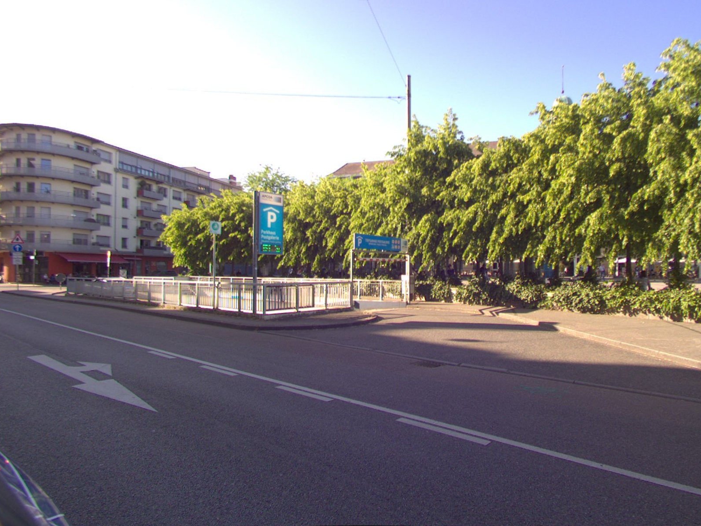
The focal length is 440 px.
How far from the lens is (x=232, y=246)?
3399 cm

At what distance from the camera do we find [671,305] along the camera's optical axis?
1188cm

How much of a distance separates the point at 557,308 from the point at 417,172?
816 cm

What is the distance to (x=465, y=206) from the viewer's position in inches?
709

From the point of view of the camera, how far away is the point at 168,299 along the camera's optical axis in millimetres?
17687

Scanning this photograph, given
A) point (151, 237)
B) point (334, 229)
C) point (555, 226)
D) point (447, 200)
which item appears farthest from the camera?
point (151, 237)

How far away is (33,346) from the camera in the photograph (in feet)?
29.6

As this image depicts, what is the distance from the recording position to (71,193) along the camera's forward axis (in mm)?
55642

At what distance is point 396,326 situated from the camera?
12.6 meters

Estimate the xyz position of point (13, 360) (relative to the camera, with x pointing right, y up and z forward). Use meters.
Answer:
(-5.73, -1.61, 7.68)

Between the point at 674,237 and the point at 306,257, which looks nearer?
the point at 674,237

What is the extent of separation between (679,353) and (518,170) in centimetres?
929

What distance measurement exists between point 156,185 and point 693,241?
70942 millimetres

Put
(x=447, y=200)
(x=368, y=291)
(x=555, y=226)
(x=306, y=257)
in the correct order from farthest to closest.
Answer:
1. (x=306, y=257)
2. (x=368, y=291)
3. (x=447, y=200)
4. (x=555, y=226)

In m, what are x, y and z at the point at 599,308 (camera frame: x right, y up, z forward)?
(8.08, -1.45, 13.87)

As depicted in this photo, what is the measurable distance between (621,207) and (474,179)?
19.2 feet

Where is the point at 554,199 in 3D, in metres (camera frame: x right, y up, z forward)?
(6.71, 2.02, 14.06)

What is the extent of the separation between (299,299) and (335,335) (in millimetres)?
3594

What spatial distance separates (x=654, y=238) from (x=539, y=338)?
480 cm

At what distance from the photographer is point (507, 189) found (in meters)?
15.8

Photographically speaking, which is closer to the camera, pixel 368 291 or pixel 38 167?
pixel 368 291

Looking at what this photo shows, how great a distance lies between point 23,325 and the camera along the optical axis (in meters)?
13.0
